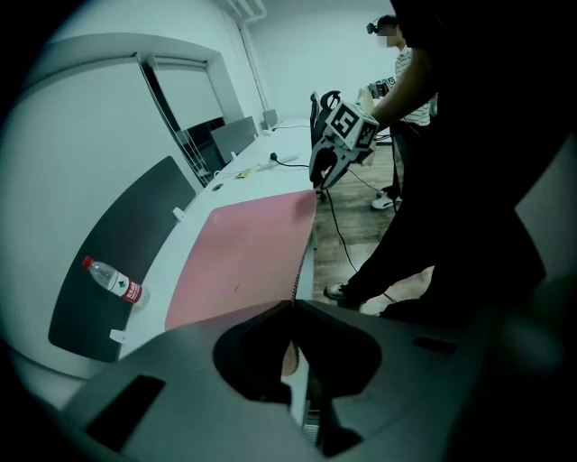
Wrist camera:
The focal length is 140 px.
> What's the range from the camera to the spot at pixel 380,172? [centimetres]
179.0
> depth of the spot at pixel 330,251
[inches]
46.8
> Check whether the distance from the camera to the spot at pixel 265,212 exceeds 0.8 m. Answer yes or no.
No
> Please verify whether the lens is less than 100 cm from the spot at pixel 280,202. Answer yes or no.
Yes
